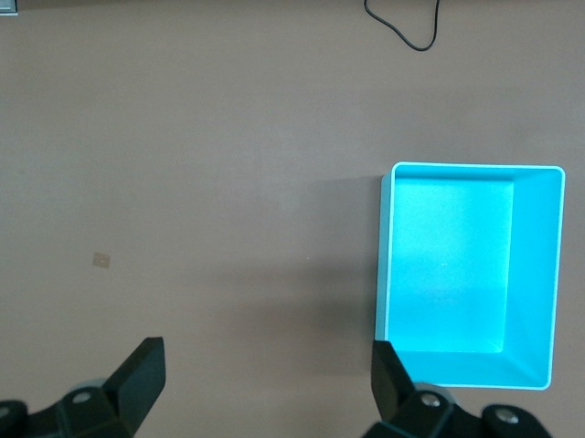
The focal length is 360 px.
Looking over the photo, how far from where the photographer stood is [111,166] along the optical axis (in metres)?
0.597

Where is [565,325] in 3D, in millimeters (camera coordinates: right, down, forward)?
(458, 178, 593)

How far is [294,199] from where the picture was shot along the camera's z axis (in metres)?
0.594

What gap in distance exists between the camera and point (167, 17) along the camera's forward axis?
1.911 ft

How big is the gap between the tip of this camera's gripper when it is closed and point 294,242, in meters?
0.434

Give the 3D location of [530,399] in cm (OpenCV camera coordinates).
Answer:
(40.4, 30.7, 60.1)

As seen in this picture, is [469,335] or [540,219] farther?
[469,335]

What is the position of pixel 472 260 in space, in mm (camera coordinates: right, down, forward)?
(298, 67, 591)

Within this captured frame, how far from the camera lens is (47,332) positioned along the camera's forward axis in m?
0.612

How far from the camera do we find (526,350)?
0.539 metres

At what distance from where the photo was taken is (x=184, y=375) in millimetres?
612

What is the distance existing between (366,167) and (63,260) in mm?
543

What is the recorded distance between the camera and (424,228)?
1.935 feet

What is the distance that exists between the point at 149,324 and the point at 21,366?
0.790ft

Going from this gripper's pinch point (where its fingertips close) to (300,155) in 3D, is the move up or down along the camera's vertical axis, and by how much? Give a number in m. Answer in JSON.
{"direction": "up", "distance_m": 0.168}

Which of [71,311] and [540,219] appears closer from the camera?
[540,219]

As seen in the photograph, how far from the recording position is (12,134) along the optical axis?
597 mm

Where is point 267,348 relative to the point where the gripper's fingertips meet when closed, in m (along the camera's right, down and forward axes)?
(-0.036, 0.160, 0.443)

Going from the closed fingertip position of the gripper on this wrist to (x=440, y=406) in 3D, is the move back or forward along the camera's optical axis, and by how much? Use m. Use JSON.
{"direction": "back", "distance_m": 0.063}

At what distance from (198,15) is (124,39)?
0.130 metres

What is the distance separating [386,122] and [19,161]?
625mm

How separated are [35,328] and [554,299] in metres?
0.829

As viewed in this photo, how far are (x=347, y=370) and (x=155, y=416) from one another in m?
0.346

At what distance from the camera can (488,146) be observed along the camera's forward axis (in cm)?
58.3
